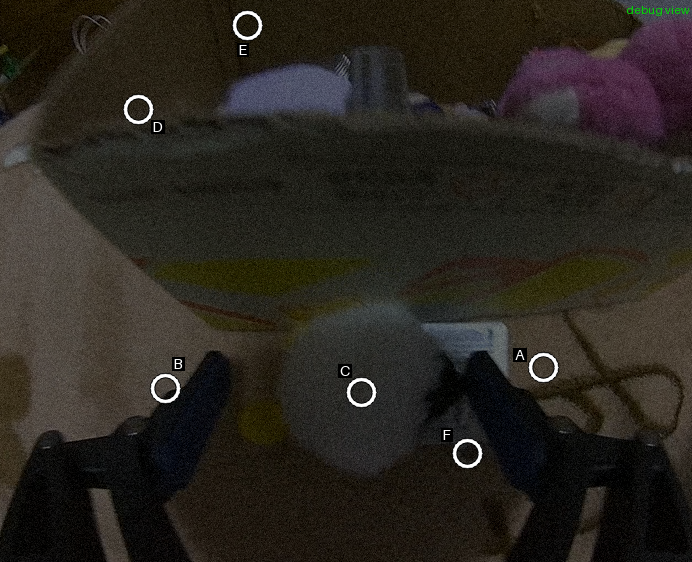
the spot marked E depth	13.1 centimetres
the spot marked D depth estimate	6.7 centimetres
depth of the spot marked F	11.9 centimetres
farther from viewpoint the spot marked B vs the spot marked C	The spot marked B
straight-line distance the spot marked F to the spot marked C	6.6 centimetres
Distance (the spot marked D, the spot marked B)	10.8 centimetres
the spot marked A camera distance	13.3 centimetres
